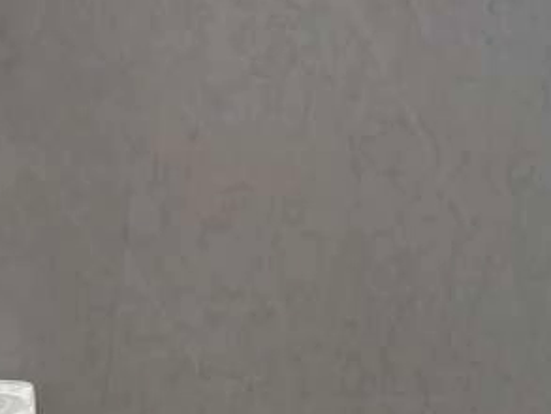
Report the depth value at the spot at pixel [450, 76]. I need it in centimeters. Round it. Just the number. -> 89
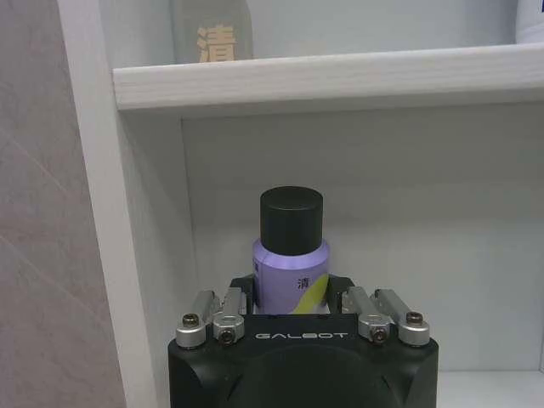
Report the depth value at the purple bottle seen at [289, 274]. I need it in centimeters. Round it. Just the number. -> 18
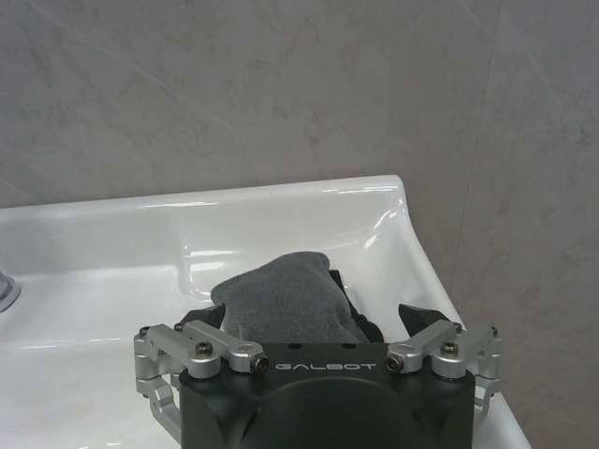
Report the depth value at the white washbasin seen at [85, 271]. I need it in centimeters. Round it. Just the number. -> 37
